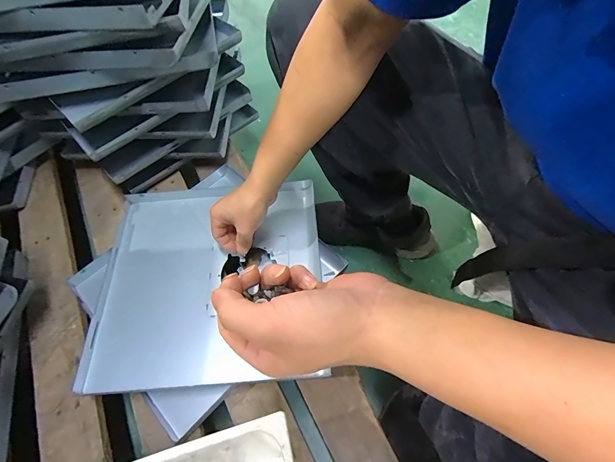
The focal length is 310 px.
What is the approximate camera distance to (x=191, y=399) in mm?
410

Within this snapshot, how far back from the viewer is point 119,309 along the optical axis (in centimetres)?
47.6

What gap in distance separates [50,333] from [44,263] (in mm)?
128

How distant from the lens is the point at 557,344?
168mm

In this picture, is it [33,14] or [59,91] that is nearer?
[33,14]

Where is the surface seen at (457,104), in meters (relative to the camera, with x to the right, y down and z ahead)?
(0.183, -0.153, 0.373)

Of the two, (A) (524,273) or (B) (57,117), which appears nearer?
(A) (524,273)

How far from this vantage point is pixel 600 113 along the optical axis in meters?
0.23

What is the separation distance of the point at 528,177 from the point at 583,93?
11.8 cm

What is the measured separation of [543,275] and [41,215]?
2.618ft

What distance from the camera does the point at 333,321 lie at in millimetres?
174

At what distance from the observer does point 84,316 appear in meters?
0.51

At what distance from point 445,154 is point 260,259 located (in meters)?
0.33

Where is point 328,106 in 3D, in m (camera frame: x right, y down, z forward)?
(0.024, -0.140, 0.345)

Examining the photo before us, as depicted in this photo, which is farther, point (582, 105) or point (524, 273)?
point (524, 273)

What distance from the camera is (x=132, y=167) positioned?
22.23 inches

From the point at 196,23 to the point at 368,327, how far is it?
0.55m

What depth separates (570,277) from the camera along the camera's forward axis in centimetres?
29.1

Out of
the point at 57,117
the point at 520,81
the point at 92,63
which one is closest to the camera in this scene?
the point at 520,81

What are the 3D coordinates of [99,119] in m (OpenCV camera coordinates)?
(-0.318, -0.170, 0.468)

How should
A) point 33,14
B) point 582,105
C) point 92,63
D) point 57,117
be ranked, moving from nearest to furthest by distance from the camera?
point 582,105, point 33,14, point 92,63, point 57,117

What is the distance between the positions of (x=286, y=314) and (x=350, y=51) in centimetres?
26.9

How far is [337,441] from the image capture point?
41.2 centimetres
